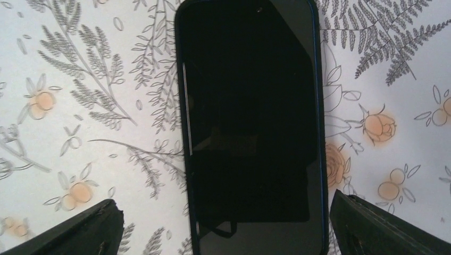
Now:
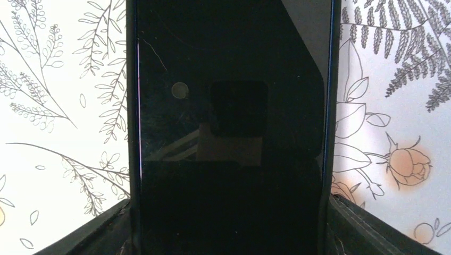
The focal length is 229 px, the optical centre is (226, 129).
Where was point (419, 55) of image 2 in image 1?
[375, 46]
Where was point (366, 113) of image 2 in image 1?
[342, 91]
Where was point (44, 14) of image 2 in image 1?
[109, 48]
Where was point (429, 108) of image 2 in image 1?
[388, 83]
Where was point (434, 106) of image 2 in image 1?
[391, 81]
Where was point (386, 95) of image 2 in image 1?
[355, 77]
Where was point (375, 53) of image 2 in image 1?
[343, 48]
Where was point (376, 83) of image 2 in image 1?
[347, 69]
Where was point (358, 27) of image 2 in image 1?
[328, 31]
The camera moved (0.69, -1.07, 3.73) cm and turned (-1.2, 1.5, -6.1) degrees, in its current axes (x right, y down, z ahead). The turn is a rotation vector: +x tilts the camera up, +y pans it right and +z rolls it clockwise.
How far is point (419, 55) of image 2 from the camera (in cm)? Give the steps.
Match in image 1: (375, 46)
Lens distortion: small
Corrected for the turn = (375, 46) rotated by (1.2, -1.5, 6.1) degrees = (376, 58)
Shift in x = 376 - 419 = -43 px
Pixels from centre = 376 - 226 = 150 px
Depth = (focal length · move right - pixels from centre · move ahead) / shift = (229 · 0.69 - 150 · 3.73) / (-43) = (158.01 - 559.5) / (-43) = -401.49 / (-43) = 9.3 cm
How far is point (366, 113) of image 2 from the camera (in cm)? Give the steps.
Match in image 1: (342, 91)
Lens distortion: small
Corrected for the turn = (342, 91) rotated by (1.2, -1.5, 6.1) degrees = (338, 99)
Shift in x = 338 - 366 = -28 px
Pixels from centre = 338 - 226 = 112 px
Depth = (focal length · move right - pixels from centre · move ahead) / shift = (229 · 0.69 - 112 · 3.73) / (-28) = (158.01 - 417.76) / (-28) = -259.75 / (-28) = 9.3 cm
